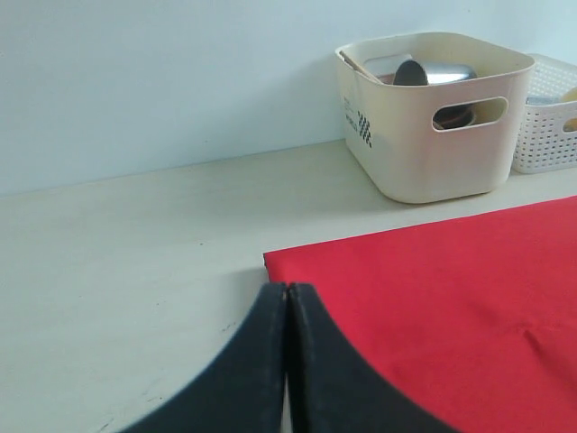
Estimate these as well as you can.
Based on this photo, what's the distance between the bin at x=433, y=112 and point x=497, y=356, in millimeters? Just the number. 240
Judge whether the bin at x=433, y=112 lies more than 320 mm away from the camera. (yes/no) yes
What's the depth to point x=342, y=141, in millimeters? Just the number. 701
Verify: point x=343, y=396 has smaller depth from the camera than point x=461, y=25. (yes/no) yes
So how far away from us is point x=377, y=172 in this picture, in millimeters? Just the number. 535
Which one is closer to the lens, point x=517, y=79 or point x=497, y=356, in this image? point x=497, y=356
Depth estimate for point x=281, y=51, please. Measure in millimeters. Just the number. 624
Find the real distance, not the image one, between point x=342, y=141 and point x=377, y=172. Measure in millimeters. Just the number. 178
